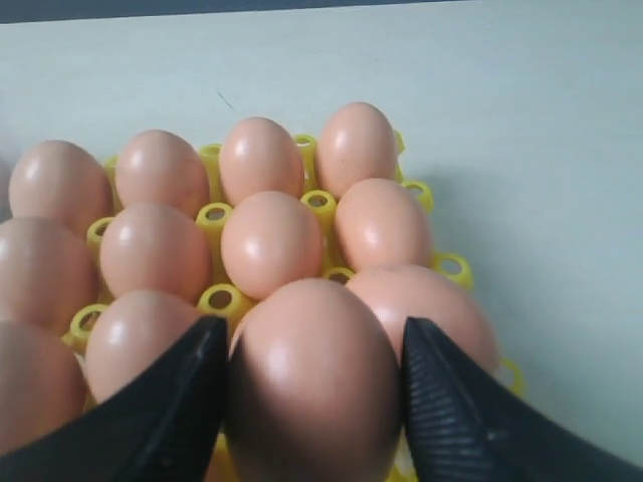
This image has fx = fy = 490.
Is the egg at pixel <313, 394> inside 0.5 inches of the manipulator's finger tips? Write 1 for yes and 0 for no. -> 0
